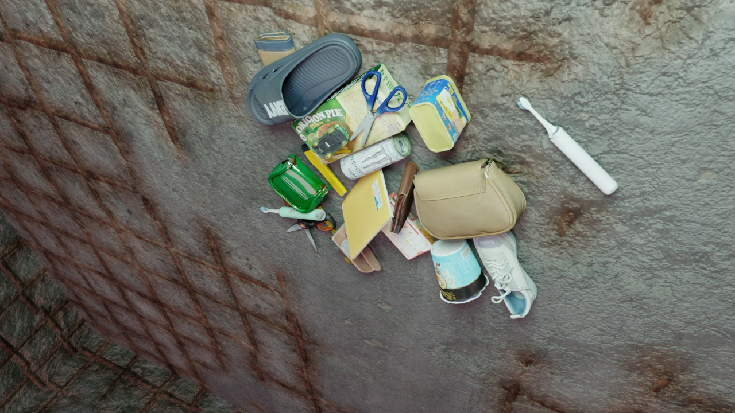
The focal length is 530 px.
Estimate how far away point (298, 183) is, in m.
1.164
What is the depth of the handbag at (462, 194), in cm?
98.7
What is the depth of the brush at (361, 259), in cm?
129.0
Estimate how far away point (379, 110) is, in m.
0.913
